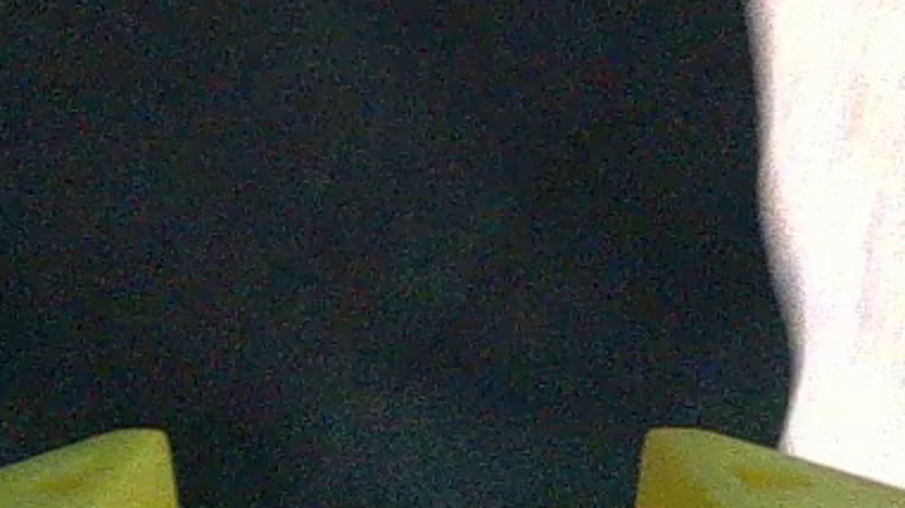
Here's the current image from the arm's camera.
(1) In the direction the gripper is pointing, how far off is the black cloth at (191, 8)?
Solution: 13.1 cm
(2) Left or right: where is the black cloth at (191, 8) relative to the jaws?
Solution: left
